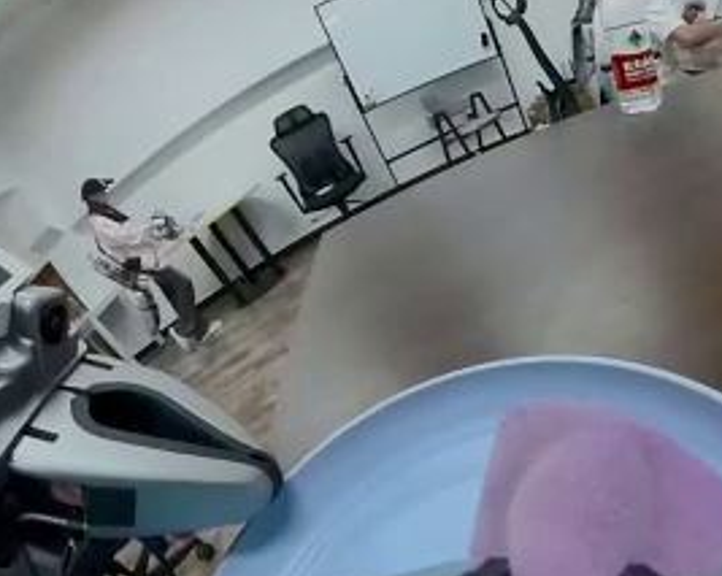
**what is distance of the point at (598, 171) to the camera
(Unit: cm) Roughly is fine. Spell it out.**
thirty-eight centimetres

**Does the cloth seen at (590, 490) lie beyond 6 centimetres of the camera? Return a boolean.**
true

**Distance of the point at (228, 87) from the lens (cm)? Roughly is fine. Spell it out.**
three hundred seventy-nine centimetres

**Guess how far the point at (550, 31) is from the lens. (Unit: cm) Roughly is fine. Spell it out.**
three hundred twenty-three centimetres

**The point at (347, 252) or the point at (658, 223): which one is farther away from the camera?**
the point at (347, 252)

